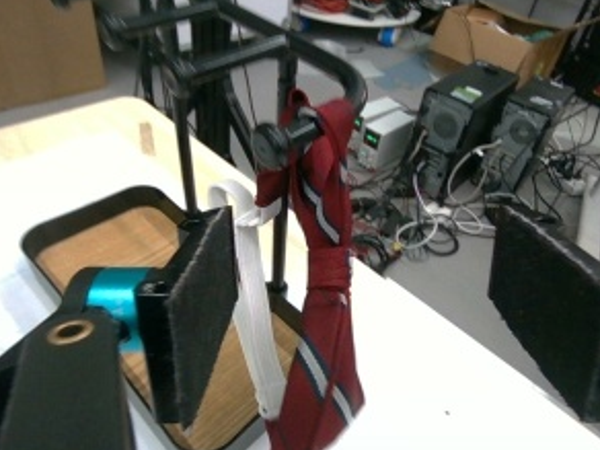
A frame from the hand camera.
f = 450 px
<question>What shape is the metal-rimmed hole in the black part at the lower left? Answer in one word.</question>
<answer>round</answer>
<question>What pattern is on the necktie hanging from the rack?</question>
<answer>diagonal stripes</answer>
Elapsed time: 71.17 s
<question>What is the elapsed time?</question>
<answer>71.17 s</answer>
<question>What is the distance between the camera and pixel (574, 122), in centimetres? No need to be exact. Say it as you would aloud.</question>
<answer>Two hundred twelve centimetres</answer>
<question>Which is farther out, pixel (381, 303) or the white strap at pixel (253, 315)?</question>
<answer>Pixel (381, 303)</answer>
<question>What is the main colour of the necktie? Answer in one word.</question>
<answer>red</answer>
